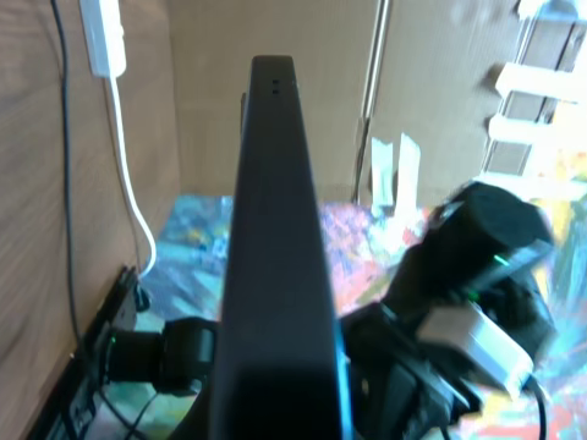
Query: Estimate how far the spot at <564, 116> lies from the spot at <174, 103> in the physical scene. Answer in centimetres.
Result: Approximately 90.6 centimeters.
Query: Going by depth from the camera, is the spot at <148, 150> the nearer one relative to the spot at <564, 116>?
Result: Yes.
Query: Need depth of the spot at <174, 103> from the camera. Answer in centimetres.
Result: Approximately 87.5 centimeters.
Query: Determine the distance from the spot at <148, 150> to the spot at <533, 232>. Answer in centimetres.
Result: Approximately 61.9 centimeters.
